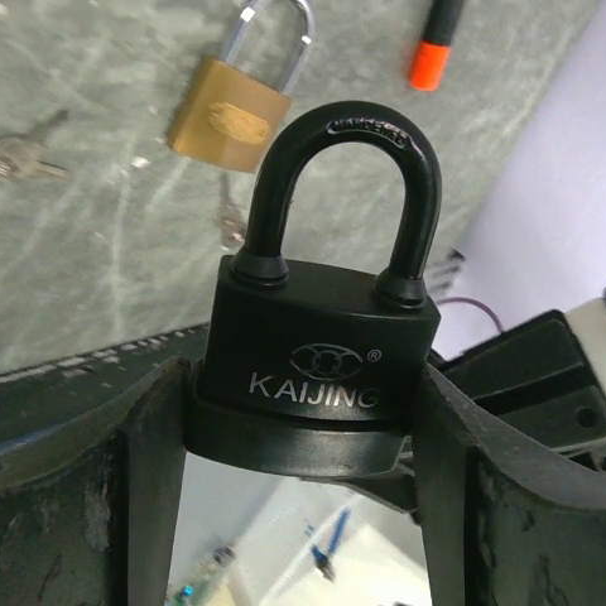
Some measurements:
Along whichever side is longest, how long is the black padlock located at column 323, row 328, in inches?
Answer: ~3.4 in
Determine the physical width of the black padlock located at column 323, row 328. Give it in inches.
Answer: ~2.1 in
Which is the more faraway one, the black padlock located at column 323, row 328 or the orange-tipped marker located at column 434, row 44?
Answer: the orange-tipped marker
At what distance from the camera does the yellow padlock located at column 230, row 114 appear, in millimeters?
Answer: ~287 mm
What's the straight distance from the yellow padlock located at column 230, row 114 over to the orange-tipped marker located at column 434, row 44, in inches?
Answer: ~7.2 in
